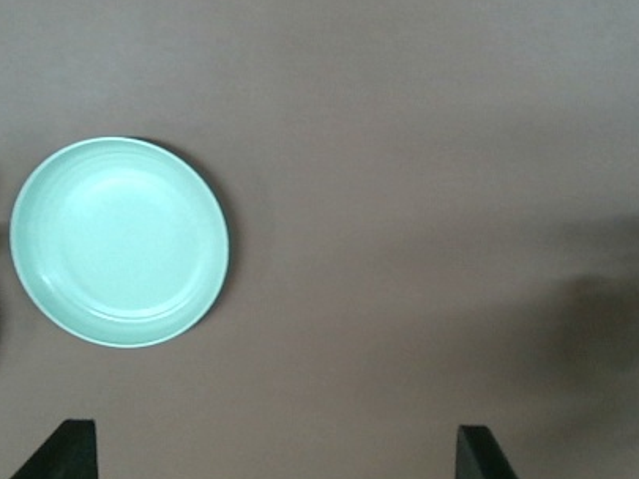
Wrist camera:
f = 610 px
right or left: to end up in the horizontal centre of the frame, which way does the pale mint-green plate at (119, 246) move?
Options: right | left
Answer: right
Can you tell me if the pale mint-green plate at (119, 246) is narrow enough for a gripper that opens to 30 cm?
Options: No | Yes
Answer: Yes
